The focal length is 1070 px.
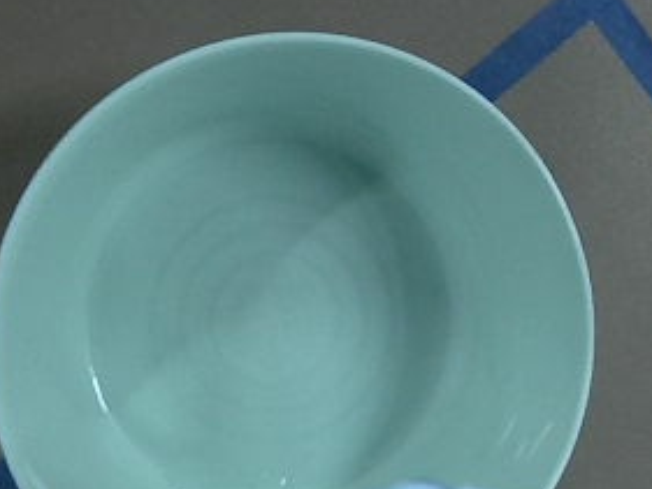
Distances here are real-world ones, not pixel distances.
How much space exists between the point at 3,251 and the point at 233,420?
74 millimetres

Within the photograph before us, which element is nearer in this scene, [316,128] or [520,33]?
[316,128]

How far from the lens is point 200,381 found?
24.6cm

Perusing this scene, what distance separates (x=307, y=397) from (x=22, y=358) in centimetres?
7.0

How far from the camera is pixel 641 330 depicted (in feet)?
0.890

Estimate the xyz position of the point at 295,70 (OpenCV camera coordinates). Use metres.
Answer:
(-0.006, -0.035, 0.218)

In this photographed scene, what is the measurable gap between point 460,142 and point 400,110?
1.5cm

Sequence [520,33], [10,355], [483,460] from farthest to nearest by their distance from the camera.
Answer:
[520,33], [483,460], [10,355]

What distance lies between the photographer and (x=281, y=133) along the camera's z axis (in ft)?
0.785

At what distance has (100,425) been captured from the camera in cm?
23.7

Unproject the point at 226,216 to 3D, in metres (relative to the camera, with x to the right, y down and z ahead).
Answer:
(-0.023, -0.006, 0.246)

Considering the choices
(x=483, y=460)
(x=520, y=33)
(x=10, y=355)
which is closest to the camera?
(x=10, y=355)

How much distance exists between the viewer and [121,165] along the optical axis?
0.225m

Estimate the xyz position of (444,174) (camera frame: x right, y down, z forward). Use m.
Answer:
(0.026, -0.015, 0.237)

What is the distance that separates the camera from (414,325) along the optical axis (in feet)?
0.833

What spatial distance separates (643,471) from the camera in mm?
272

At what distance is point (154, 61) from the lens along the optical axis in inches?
9.78

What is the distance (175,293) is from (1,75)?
0.205 feet

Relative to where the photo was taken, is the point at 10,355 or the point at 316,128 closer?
the point at 10,355

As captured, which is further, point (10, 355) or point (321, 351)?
point (321, 351)

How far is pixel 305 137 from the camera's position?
0.790 ft

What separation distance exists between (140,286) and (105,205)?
2.2 centimetres
